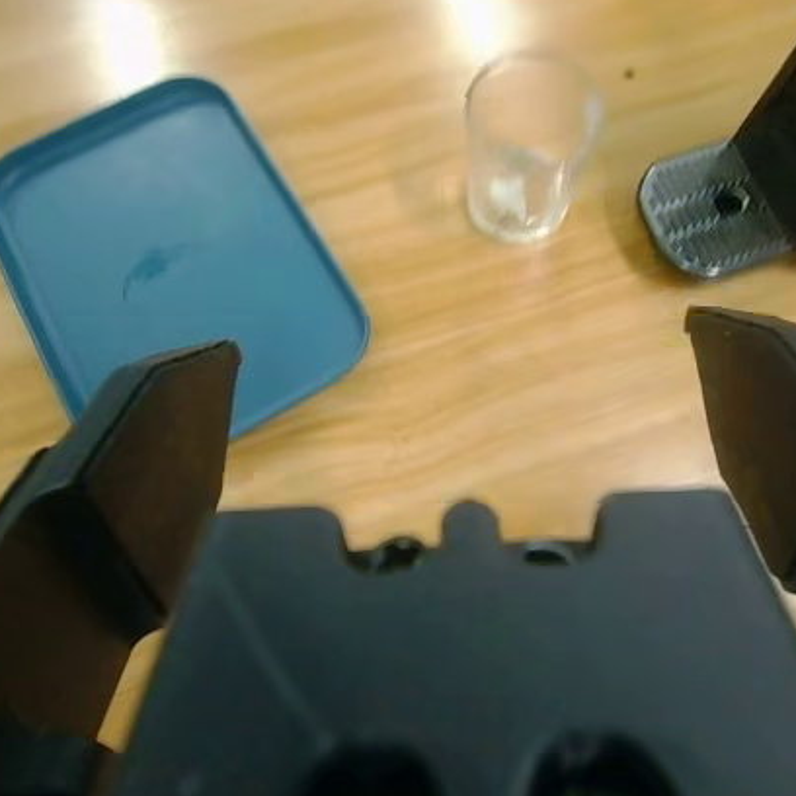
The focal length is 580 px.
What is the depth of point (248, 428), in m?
0.326
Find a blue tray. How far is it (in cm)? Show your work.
Pixel: (149, 231)
Endpoints: (34, 339), (299, 206)
Span in pixels = √((299 - 34)² + (339 - 206)²) = 297 px
Real span ≈ 17.2 cm
Distance from the camera = focal length × real span / span in pixels = 580 × 17.2 / 297 = 33.6 cm
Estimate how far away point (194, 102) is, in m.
0.384
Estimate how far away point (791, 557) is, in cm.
8.5
